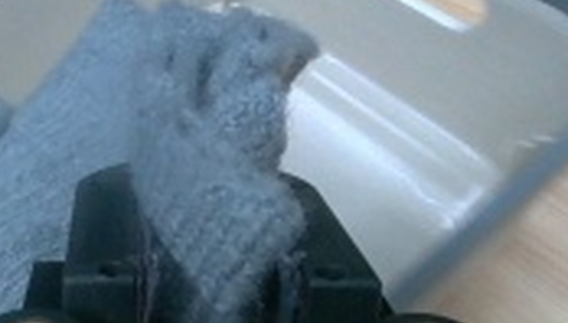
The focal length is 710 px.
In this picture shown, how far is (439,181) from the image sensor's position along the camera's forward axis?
29.2 cm

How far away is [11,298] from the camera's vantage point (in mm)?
110

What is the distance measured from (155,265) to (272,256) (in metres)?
0.02

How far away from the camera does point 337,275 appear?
0.265 ft

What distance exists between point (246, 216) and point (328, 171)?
0.21 meters

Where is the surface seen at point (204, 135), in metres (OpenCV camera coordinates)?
(-0.012, -0.004, 0.107)

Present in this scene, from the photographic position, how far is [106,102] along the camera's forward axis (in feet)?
0.43

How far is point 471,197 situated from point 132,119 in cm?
19.0

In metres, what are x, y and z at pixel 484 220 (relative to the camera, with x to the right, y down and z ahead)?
(0.047, 0.014, 0.185)

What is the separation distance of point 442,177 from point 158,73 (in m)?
0.19

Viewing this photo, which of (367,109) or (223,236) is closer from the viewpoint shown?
(223,236)

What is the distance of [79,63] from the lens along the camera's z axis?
0.461ft

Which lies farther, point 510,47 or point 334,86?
point 334,86

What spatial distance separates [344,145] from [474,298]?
0.08m

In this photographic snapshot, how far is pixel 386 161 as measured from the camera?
0.976ft

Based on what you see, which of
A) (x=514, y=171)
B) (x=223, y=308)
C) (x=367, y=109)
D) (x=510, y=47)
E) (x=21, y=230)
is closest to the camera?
(x=223, y=308)

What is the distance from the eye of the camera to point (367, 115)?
309mm

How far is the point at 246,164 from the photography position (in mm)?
99

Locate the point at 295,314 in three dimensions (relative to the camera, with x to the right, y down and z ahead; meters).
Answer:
(0.001, 0.017, 0.081)

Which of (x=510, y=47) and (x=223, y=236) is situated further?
(x=510, y=47)

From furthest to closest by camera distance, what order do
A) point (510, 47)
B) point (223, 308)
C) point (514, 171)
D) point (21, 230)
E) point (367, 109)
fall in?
point (367, 109)
point (514, 171)
point (510, 47)
point (21, 230)
point (223, 308)

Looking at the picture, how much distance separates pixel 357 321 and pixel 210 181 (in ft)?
0.09

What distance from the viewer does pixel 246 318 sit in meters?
0.09
